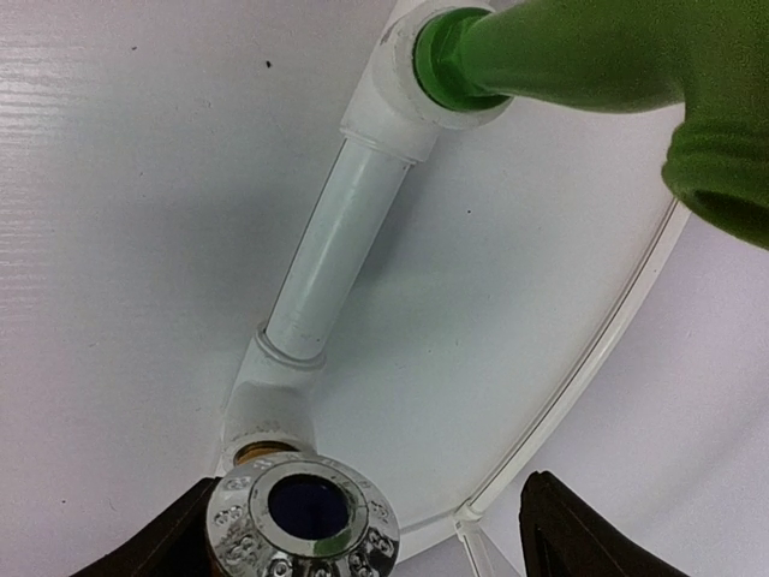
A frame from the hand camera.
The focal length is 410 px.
Suppose a robot must pull the bright green plastic tap fitting, not push it, so it ends up further off-centre in the image. Which side of the bright green plastic tap fitting should the gripper hold, right or left?
Options: right | left
=> right
If a spotlight crossed the photo starting at the left edge, would it light the bright green plastic tap fitting after or before lighting the centre?
Options: after | before
=> after
